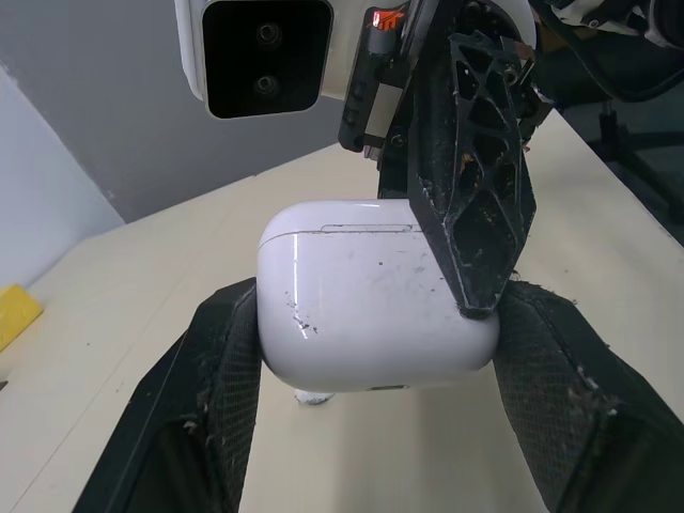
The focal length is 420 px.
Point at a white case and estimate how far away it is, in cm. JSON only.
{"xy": [359, 314], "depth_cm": 7.9}
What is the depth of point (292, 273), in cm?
8.2
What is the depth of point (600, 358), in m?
0.06
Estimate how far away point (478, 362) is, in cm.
8.4
